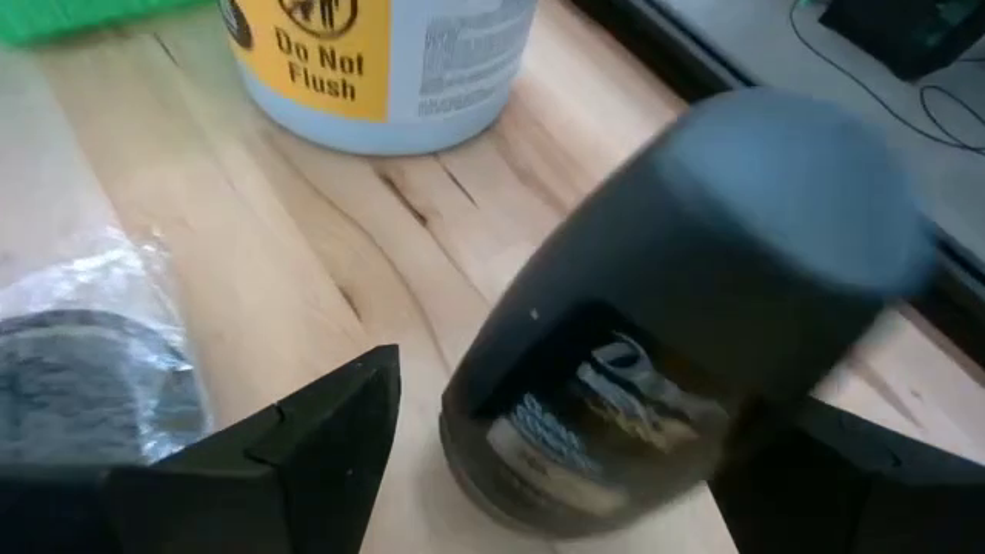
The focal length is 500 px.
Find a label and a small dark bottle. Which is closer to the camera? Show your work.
Label: at (310, 43), depth ≈ 14.0 cm
Small dark bottle: at (696, 297), depth ≈ 5.7 cm
Comparison: 5.7 < 14.0
Closer: small dark bottle
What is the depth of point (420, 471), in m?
0.131
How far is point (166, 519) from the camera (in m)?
0.041
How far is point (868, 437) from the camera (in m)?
0.066
